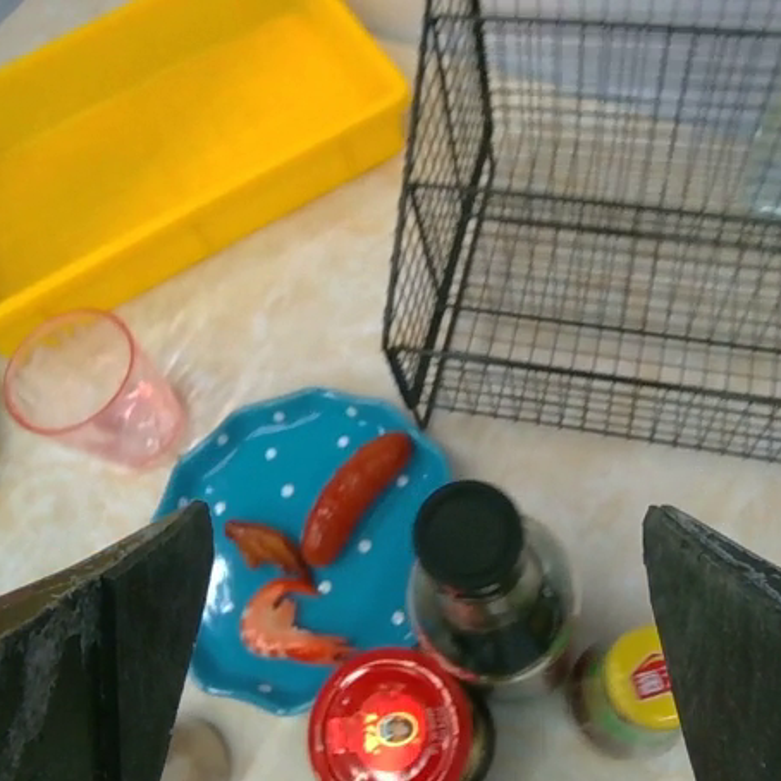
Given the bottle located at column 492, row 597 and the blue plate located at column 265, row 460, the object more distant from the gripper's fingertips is the blue plate.
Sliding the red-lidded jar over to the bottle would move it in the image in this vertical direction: up.
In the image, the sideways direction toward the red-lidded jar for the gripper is left.
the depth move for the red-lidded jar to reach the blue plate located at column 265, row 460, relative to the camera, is farther
